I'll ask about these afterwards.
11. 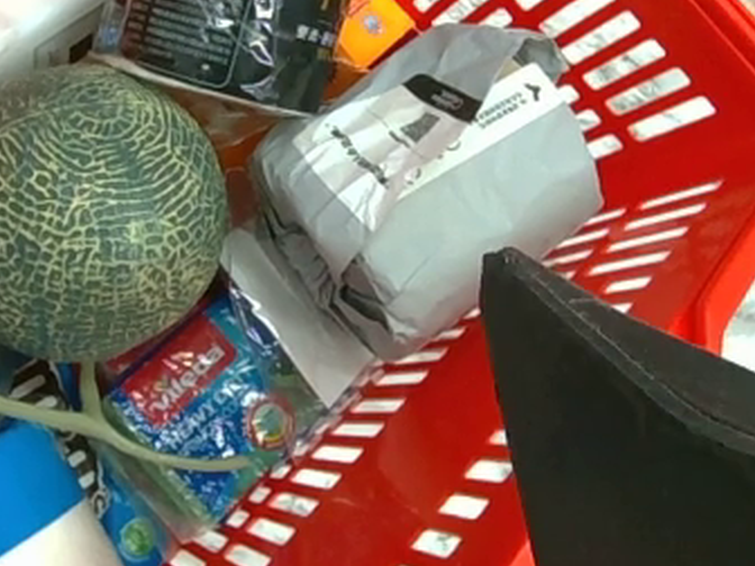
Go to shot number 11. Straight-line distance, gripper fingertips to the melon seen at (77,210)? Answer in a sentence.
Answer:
The melon seen at (77,210) is located 171 millimetres from the end effector's fingertips.
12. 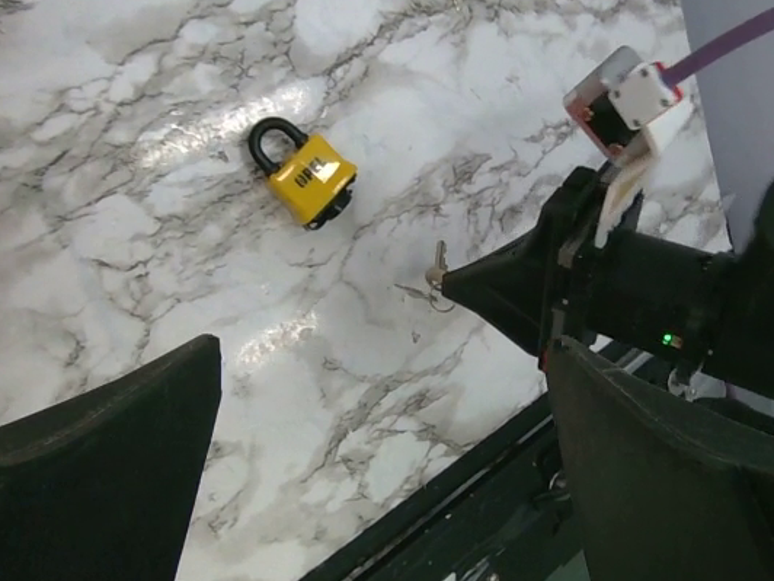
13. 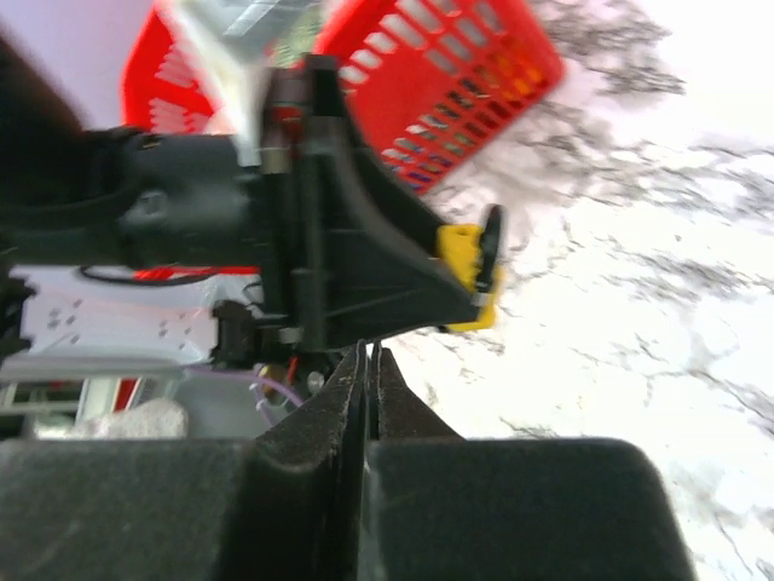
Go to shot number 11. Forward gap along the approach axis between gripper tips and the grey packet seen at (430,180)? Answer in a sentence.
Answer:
Moving straight along its axis, the tool tip reaches the level of the grey packet seen at (430,180) after 134 millimetres.
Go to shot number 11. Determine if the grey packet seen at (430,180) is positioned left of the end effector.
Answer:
No
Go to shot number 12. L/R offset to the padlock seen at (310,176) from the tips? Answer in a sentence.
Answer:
Relative to the jaws, the side-to-side position of the padlock seen at (310,176) is 53 millimetres left.
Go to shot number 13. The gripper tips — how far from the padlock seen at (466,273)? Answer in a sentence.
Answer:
The padlock seen at (466,273) sits 93 millimetres from the gripper's fingertips.
